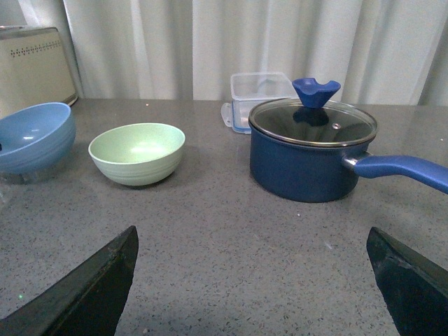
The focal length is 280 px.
(1) Hey, is the green bowl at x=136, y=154 within 20 centimetres of your fingertips right now?
1) Yes
2) No
Solution: 2) No
